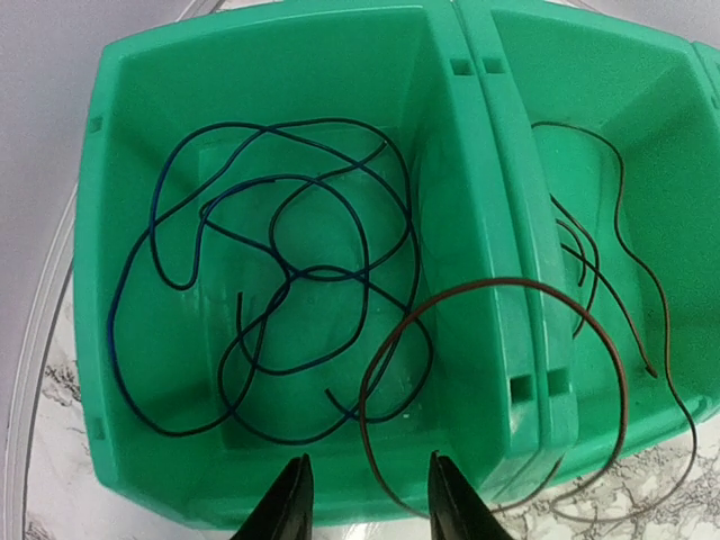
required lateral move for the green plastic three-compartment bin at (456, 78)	Right.
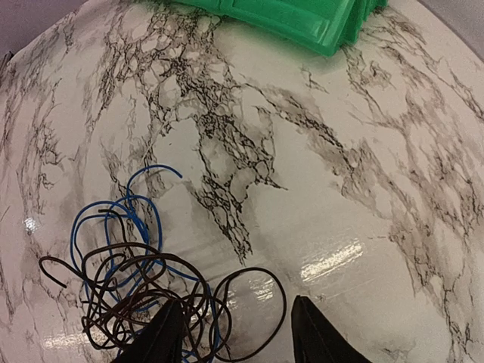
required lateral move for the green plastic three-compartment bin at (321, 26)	Right.
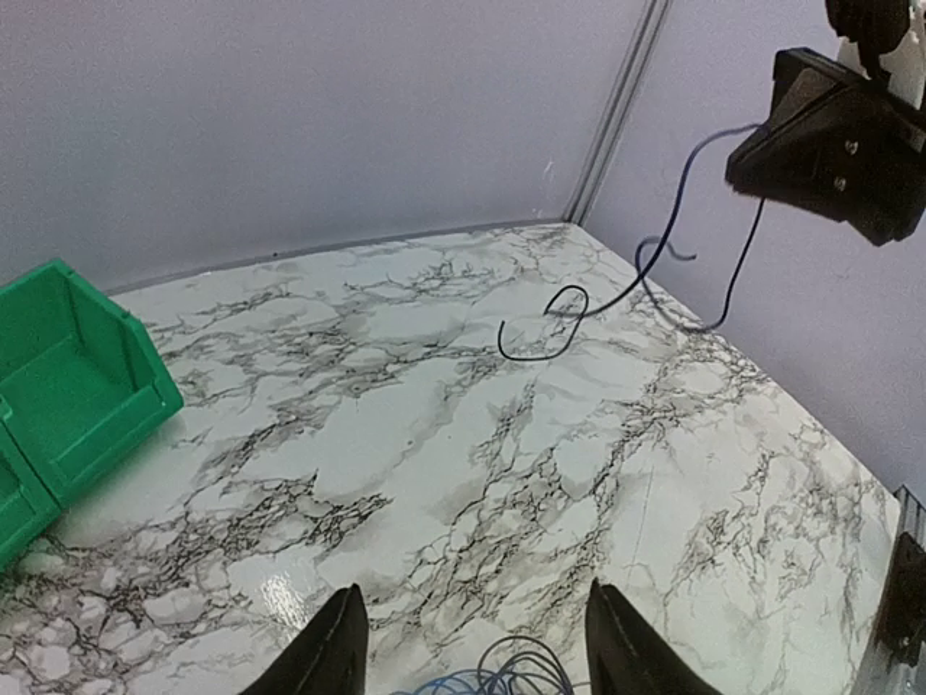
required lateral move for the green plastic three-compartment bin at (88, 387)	Left.
